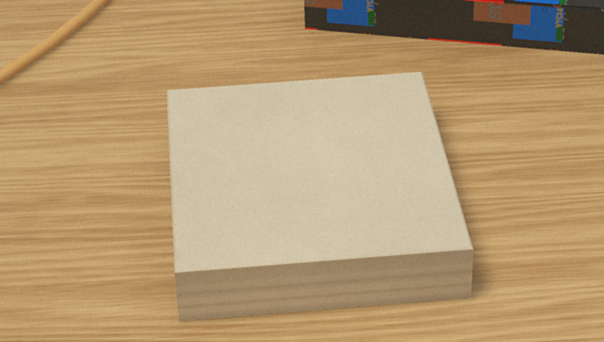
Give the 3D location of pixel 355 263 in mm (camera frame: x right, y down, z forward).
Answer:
(17, 30, 524)

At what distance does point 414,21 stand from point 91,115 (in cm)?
13.9

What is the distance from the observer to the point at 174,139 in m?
0.58

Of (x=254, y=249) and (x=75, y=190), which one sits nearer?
(x=254, y=249)

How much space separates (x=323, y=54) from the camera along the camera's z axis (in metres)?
0.67

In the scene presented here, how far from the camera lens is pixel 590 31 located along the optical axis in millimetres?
656

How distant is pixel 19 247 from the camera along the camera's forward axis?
567 mm

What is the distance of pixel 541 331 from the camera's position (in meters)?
0.52

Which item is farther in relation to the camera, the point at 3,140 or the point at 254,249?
the point at 3,140

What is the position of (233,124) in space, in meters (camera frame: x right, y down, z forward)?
(-0.025, -0.017, 0.587)

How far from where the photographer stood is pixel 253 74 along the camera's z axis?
0.66 m

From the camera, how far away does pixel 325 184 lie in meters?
0.56

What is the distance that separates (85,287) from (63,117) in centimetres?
10.7

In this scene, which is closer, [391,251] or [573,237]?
[391,251]

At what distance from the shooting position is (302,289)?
528 mm

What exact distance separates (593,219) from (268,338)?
0.418ft

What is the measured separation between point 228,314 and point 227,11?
0.20m
